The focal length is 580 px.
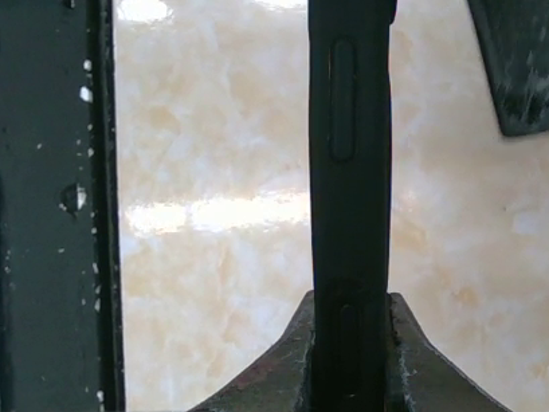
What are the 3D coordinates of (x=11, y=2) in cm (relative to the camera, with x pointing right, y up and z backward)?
(-16.0, 12.7, -39.7)

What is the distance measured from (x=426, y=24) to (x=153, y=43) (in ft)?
0.55

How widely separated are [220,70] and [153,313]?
6.06 inches

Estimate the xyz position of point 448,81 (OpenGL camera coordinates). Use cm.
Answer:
(10.5, 7.5, -33.8)

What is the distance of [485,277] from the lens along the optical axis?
0.33 m

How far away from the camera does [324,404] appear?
9.5 cm

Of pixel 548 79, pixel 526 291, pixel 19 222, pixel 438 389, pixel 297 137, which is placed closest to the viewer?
pixel 438 389

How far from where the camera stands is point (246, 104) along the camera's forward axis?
1.197 feet

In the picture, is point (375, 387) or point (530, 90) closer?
point (375, 387)

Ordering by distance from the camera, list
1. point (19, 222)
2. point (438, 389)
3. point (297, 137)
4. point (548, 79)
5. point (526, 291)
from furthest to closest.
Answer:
point (19, 222) → point (297, 137) → point (526, 291) → point (548, 79) → point (438, 389)

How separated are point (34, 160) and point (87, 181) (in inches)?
1.41

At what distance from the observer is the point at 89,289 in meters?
0.38

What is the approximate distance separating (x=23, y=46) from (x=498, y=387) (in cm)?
35.7

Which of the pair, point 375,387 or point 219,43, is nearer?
point 375,387

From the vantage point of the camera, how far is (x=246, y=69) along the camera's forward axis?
1.201 ft

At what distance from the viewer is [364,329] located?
93 millimetres

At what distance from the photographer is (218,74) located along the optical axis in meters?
0.37

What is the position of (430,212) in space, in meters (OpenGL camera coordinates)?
(0.093, -0.004, -0.335)

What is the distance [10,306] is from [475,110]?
1.009 ft

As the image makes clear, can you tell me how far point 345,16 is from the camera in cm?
8.3

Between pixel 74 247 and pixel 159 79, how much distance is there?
11.5 cm

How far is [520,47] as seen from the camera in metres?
0.13

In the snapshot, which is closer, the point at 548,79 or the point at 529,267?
the point at 548,79
